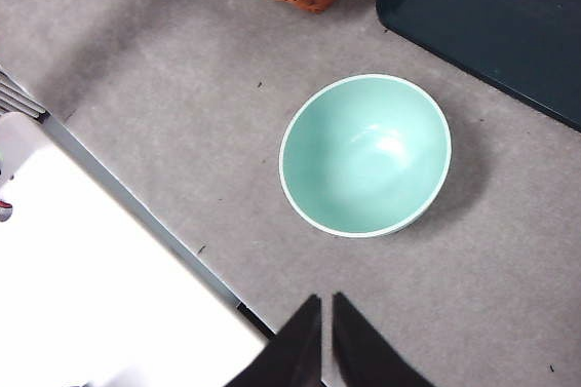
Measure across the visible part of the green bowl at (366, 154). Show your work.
True size ≈ 11.8 cm
Edge pixels: (326, 232), (403, 79)
Size in pixels = sqrt((403 - 326)^2 + (232 - 79)^2) = 171 px
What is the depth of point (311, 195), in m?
0.34
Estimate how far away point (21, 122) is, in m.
0.50
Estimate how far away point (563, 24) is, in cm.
35.7
